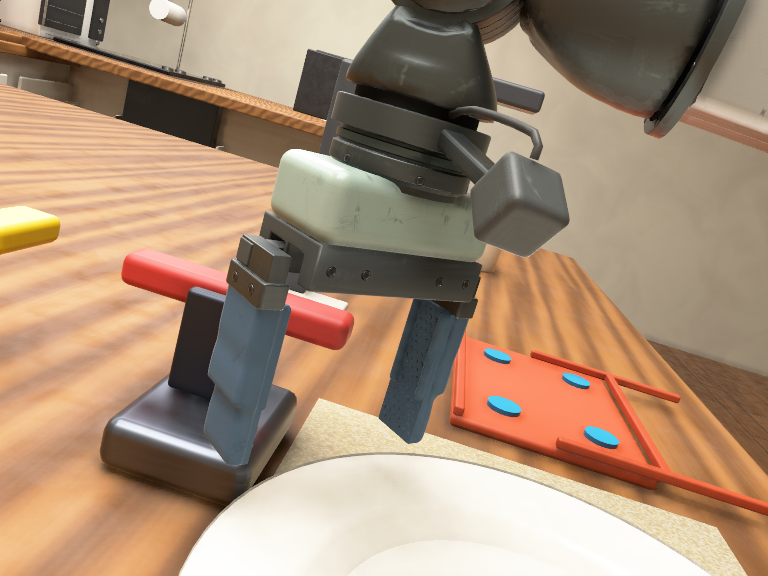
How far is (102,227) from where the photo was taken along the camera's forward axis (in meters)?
0.745

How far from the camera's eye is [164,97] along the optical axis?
330.4cm

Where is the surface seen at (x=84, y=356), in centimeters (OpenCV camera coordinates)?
(-19.9, 4.5, 44.1)

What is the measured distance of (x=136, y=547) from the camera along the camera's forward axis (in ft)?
0.943

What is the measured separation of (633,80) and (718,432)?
536 millimetres

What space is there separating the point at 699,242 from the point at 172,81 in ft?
12.168

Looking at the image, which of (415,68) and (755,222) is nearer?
(415,68)

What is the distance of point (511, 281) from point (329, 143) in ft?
1.875

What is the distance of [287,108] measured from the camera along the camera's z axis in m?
3.769

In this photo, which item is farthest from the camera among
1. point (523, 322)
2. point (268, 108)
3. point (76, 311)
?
point (268, 108)

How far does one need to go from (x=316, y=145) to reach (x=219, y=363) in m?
3.147

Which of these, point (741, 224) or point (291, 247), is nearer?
point (291, 247)

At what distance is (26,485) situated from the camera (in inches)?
12.01

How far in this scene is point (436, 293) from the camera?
0.306 meters

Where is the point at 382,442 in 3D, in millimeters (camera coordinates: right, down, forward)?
(-1, 103, 444)

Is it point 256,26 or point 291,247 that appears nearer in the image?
point 291,247

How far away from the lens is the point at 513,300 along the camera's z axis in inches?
39.33

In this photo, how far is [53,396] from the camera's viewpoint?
383mm

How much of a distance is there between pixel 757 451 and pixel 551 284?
258.0cm

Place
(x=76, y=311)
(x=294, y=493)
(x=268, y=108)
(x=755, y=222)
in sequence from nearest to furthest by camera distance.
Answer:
(x=294, y=493), (x=76, y=311), (x=268, y=108), (x=755, y=222)

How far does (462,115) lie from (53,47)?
3.221 m

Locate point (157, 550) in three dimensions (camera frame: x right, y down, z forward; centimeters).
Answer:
(-9.9, 11.4, 28.9)

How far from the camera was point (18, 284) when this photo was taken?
0.524 m
